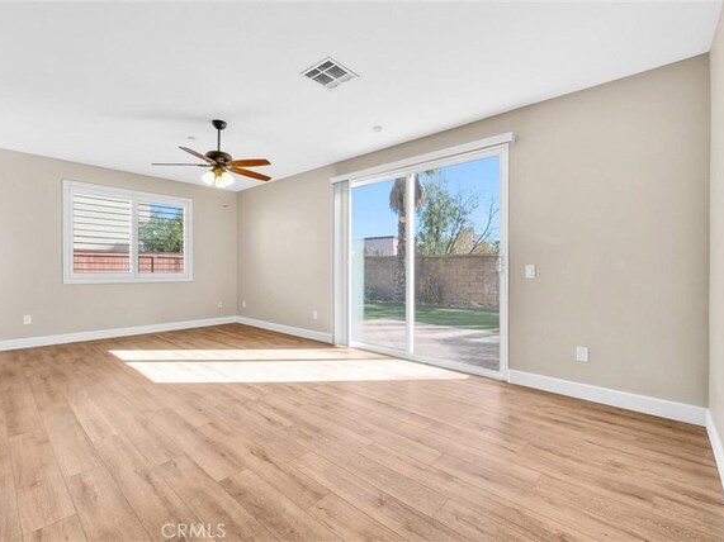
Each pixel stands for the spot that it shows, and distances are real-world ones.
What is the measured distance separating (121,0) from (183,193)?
14.9 feet

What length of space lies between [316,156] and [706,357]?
4.44 m

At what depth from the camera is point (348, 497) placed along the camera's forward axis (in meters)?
1.71

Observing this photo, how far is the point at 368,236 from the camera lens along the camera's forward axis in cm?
489

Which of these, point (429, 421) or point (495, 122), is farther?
point (495, 122)

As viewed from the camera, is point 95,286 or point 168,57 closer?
point 168,57

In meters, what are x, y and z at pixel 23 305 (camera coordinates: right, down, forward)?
(-4.52, 0.47, 4.61)

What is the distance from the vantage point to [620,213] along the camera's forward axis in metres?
2.81

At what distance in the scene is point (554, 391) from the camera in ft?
10.3

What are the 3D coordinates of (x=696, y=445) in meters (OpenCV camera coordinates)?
(2.10, 1.09, 2.22)

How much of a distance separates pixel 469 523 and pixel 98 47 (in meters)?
3.60

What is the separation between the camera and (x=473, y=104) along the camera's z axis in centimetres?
326

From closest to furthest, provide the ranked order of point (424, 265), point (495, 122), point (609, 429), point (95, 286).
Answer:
point (609, 429) < point (495, 122) < point (424, 265) < point (95, 286)

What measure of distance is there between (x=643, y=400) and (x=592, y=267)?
107 centimetres

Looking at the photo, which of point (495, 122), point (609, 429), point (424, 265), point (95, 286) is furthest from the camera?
point (95, 286)

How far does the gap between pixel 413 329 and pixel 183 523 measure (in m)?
3.18

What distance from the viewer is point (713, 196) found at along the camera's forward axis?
7.68 ft

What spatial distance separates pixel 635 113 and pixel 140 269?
6.63 metres

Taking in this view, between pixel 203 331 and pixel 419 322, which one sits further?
pixel 203 331

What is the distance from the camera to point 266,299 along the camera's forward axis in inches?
249

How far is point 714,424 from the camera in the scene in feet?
7.23

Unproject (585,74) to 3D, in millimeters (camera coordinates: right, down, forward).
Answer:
(1736, -1536, 2751)

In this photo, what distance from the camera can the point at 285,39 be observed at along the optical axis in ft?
7.67
